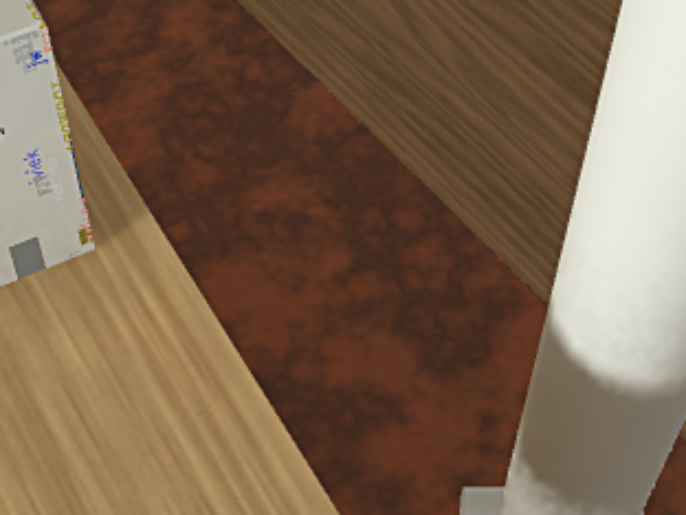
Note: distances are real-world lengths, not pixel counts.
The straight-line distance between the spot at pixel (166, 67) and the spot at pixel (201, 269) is 15.4 centimetres.
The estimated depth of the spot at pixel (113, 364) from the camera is 38.2 centimetres.
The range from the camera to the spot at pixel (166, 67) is 96.8 centimetres.
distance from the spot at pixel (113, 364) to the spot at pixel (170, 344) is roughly 1.5 centimetres
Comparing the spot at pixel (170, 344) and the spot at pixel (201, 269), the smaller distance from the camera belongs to the spot at pixel (170, 344).
